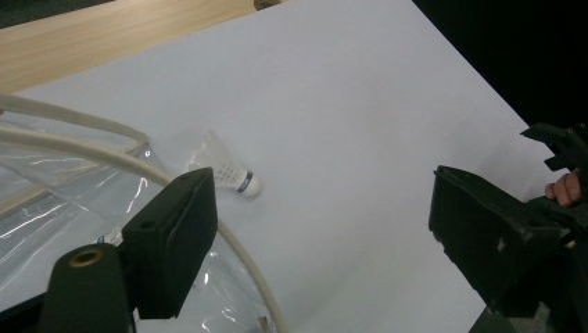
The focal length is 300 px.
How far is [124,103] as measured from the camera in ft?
1.094

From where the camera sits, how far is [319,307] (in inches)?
12.35

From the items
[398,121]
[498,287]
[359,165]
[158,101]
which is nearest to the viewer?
[498,287]

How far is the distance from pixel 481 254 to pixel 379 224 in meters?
0.304

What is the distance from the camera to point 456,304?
359 mm

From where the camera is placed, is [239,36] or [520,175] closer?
[239,36]

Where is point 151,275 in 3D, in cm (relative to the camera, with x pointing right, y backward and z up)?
(-3.1, -6.5, -2.4)

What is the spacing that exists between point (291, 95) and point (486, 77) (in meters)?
0.407

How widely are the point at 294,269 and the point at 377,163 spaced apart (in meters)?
0.178

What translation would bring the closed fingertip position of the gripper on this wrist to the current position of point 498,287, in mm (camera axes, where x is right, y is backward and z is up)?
(37, 45, -20)

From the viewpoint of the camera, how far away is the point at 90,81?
0.331 meters

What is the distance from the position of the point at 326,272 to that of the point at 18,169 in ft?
1.050

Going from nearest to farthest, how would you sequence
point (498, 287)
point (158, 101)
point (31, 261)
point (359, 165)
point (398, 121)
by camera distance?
1. point (498, 287)
2. point (31, 261)
3. point (158, 101)
4. point (359, 165)
5. point (398, 121)

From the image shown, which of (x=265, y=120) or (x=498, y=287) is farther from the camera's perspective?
(x=265, y=120)

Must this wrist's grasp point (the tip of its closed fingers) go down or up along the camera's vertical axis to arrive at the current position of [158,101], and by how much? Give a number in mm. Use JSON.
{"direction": "up", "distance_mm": 82}

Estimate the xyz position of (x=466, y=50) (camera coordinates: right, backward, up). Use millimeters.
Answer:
(323, -561, 218)

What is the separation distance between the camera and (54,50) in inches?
13.87

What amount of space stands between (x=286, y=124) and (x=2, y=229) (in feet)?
0.967

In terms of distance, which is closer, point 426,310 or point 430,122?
point 426,310

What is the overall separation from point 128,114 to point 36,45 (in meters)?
0.146

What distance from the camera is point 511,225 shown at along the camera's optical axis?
0.066m

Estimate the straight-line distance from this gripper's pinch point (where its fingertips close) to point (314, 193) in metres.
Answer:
0.247

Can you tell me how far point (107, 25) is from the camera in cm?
38.4

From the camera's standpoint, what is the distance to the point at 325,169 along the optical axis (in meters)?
0.374

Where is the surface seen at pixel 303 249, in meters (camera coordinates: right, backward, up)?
(0.009, -0.332, -0.091)

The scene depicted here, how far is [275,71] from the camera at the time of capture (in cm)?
40.6

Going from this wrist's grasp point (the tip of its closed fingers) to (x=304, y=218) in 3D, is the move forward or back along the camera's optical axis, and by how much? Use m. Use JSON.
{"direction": "forward", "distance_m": 0.231}
